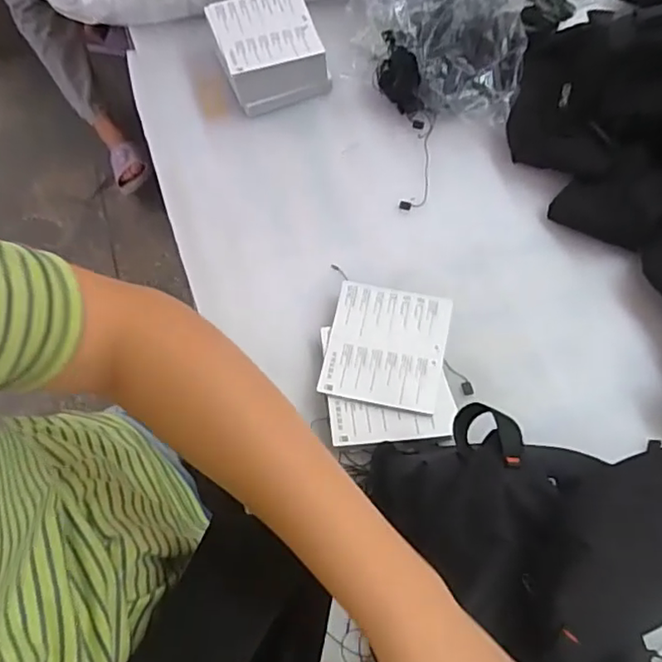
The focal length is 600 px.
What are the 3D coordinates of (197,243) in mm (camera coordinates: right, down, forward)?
(-123, -75, 548)

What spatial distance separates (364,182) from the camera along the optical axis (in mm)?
568

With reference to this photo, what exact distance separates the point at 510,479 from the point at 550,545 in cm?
4.2

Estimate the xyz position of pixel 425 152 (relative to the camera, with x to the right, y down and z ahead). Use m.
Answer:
(0.087, -0.163, 0.586)

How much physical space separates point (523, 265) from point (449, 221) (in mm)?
75

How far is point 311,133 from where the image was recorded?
1.974 feet

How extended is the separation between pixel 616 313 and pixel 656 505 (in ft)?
0.608

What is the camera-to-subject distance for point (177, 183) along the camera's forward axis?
580 millimetres

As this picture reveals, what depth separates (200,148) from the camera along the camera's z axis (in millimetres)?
601

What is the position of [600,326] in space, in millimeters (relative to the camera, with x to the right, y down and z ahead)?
(217, 0, 496)

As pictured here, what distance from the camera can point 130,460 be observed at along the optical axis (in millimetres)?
446

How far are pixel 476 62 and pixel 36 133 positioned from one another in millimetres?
1780

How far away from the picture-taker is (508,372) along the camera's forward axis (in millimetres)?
479

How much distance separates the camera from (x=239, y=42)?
583 millimetres

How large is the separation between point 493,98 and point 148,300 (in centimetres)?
40.0

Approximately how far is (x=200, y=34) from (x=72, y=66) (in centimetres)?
110.2

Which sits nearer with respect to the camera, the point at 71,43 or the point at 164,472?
the point at 164,472

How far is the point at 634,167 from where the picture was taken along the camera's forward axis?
21.03 inches

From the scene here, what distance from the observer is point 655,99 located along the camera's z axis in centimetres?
54.7
